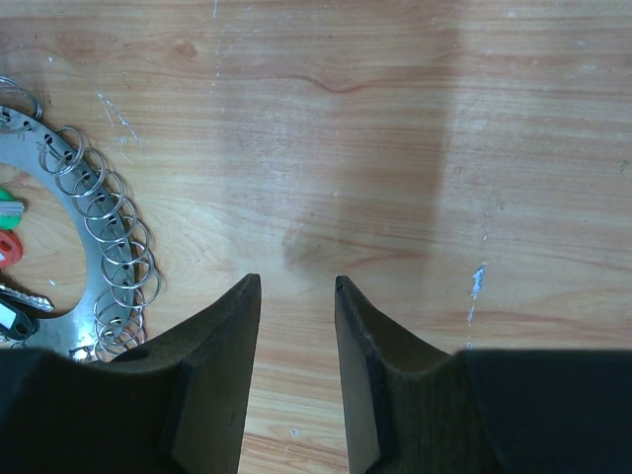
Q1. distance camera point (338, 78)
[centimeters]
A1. 13.7

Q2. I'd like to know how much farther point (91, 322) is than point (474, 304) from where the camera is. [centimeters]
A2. 5.0

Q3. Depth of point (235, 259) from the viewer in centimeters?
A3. 17.4

